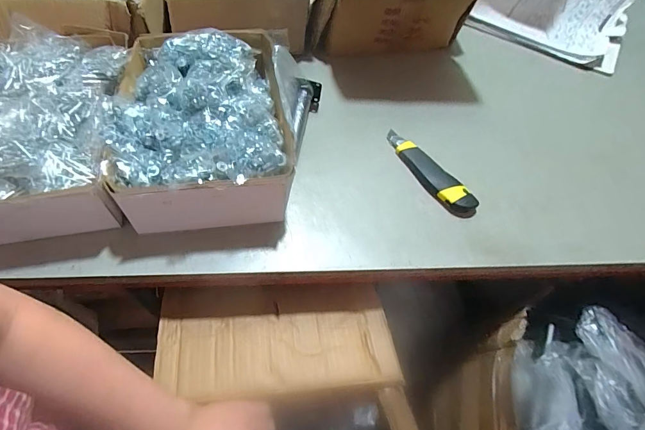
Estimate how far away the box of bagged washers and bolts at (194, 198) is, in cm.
53.0
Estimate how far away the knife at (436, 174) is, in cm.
55.6
